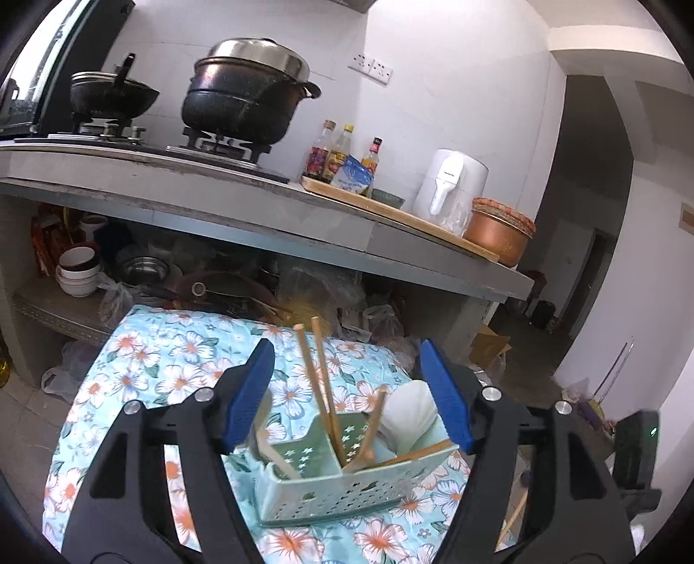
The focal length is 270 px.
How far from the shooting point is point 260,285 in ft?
2.523

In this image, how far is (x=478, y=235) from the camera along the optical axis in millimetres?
685

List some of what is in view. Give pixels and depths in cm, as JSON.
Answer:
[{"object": "floral cloth", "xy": [174, 360], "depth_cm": 31.6}, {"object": "white spoon", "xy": [410, 417], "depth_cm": 23.3}, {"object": "green utensil caddy", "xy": [347, 490], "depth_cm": 17.3}]

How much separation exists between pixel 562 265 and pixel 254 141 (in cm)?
508.9

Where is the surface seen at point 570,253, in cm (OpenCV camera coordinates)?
(390.6, -40.2, 348.8)

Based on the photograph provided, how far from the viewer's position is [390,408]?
9.24 inches

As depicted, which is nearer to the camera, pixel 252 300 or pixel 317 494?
pixel 317 494

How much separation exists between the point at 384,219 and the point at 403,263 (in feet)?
0.323

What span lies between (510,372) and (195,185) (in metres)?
2.416

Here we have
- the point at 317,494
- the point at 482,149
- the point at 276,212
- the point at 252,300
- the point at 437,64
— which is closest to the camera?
the point at 317,494

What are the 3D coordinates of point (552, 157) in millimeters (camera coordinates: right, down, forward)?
(1385, -802, 1278)

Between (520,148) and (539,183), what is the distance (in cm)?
31.8

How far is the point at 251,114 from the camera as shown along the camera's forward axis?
0.431 m

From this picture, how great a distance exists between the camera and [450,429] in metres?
0.077

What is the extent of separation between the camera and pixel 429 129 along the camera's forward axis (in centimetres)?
97.8

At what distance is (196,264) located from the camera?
70.5 centimetres

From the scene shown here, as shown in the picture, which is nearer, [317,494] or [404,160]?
[317,494]

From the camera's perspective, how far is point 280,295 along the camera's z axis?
0.692m
